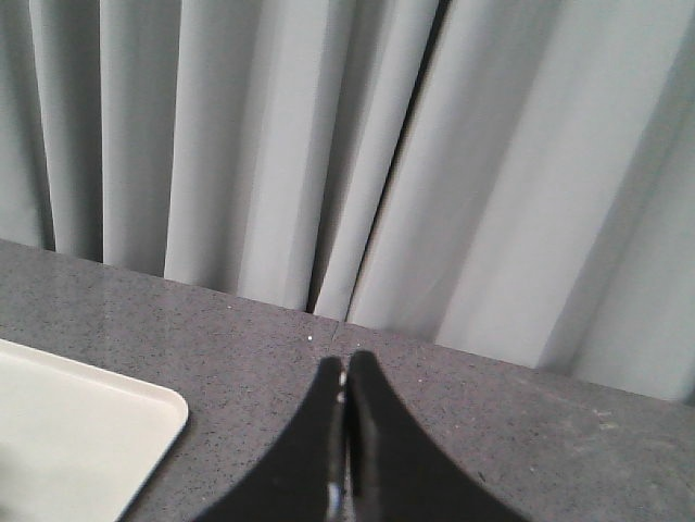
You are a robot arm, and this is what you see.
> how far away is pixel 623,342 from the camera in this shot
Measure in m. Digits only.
0.663
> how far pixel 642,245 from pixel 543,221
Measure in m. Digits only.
0.122
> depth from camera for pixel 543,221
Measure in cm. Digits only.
60.2
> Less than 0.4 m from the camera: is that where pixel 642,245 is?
no
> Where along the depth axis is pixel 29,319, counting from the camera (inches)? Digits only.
22.2
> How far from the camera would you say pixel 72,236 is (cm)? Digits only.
69.8
